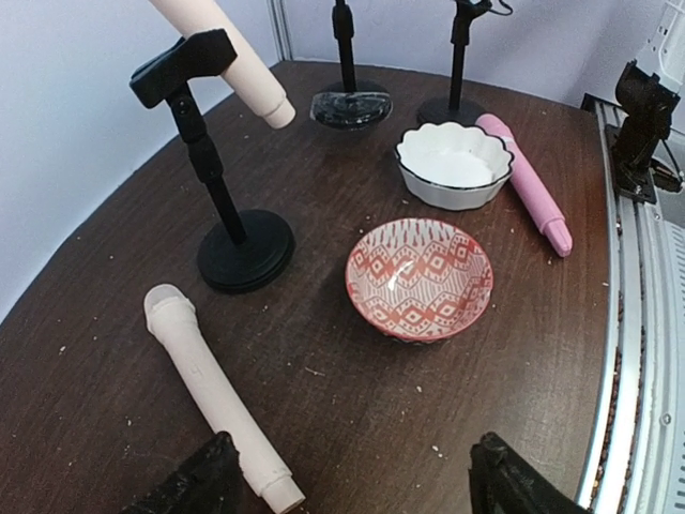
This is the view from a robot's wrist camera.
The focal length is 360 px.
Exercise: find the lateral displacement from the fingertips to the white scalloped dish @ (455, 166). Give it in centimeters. 12.5cm right
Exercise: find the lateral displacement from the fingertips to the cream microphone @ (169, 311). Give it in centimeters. 16.5cm left
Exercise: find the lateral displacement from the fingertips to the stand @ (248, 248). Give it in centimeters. 11.1cm left
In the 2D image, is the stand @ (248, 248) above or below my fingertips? above
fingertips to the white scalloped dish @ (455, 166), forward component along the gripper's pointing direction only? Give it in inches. 15.1in
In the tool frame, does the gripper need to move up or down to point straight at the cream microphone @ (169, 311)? down
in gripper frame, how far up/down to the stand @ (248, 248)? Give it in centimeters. 4.6cm down
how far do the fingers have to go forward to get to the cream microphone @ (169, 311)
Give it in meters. 0.186m
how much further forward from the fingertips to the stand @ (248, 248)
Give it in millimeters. 275mm
